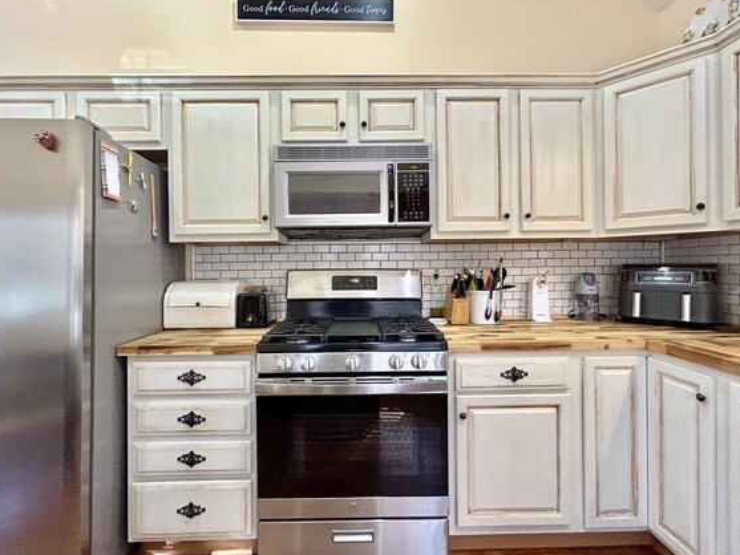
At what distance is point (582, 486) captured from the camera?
1760 millimetres

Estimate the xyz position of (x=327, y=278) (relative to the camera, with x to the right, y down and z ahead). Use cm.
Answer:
(-24, 0, 229)

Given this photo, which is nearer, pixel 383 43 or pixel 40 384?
pixel 40 384

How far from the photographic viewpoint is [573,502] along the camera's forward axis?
1758mm

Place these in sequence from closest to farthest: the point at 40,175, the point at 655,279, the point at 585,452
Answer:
the point at 40,175, the point at 585,452, the point at 655,279

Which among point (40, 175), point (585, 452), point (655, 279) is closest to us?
point (40, 175)

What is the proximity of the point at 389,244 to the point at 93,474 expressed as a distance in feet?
5.51

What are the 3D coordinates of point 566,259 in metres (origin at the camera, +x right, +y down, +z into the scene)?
(1.15, -0.11, 2.42)

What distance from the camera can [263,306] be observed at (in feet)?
6.98

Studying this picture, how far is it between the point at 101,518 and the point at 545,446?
1.76m

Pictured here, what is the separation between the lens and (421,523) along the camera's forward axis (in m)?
1.69

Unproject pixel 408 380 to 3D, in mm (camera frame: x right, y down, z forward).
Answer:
(154, 413, 1672)

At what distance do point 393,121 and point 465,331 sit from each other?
43.3 inches

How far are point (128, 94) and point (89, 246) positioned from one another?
98 centimetres

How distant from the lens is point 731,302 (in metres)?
2.02

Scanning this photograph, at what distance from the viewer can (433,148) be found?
6.76 feet

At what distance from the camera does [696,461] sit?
58.8 inches

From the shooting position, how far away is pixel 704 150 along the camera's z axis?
5.82 feet

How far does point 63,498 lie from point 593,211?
8.35 feet

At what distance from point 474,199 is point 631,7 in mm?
1574

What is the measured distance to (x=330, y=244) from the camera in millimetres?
2362

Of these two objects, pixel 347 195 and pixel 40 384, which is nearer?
pixel 40 384

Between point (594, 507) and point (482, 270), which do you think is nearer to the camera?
point (594, 507)
